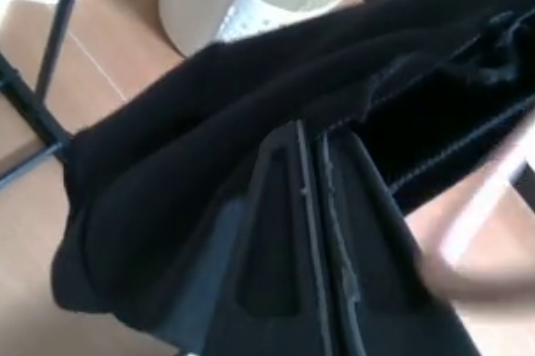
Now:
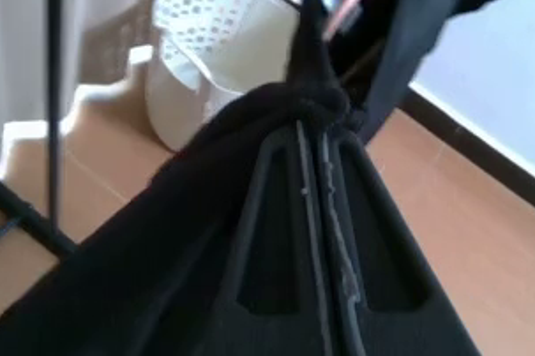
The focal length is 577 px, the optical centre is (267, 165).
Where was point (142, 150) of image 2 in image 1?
[146, 43]
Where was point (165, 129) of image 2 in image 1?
[176, 26]
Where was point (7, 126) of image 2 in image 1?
out of view
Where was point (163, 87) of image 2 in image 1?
out of view
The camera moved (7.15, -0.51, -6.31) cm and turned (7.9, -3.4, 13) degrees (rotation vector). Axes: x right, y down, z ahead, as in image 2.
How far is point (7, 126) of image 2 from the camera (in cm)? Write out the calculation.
Same point in image 1: out of view, so can't triangulate
Depth by eye ≈ 127.9 cm
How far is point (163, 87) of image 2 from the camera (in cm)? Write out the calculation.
Same point in image 1: out of view, so can't triangulate
Depth by eye ≈ 129.4 cm
